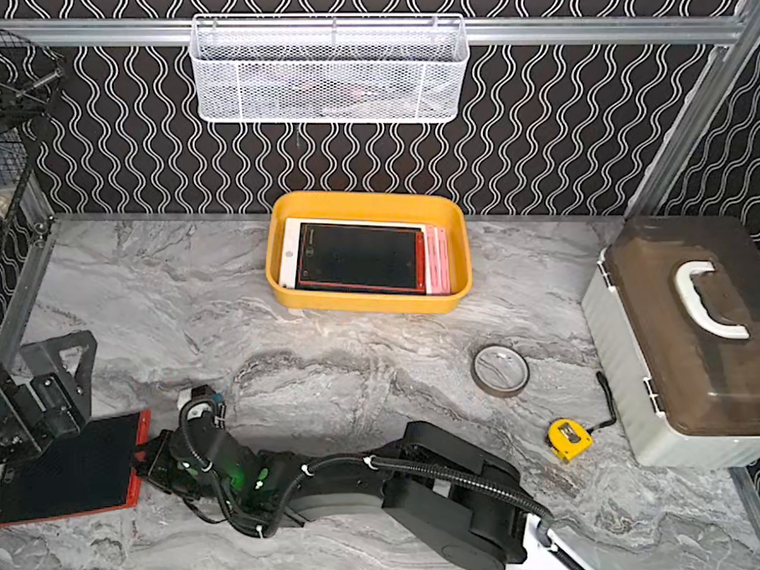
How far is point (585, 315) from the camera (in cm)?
107.0
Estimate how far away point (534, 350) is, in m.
1.041
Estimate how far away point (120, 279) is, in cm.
113.2
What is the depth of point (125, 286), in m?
1.123
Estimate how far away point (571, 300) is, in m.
1.110
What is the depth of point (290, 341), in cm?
104.9
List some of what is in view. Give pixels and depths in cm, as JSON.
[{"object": "white writing tablet", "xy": [292, 228], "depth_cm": 118.0}, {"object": "pink writing tablet", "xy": [439, 267], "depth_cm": 112.5}, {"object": "yellow tape measure", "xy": [570, 442], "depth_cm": 91.5}, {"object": "yellow plastic storage tray", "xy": [449, 213], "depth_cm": 115.2}]
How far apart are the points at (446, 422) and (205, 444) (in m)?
0.425
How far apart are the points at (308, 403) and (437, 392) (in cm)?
20.5
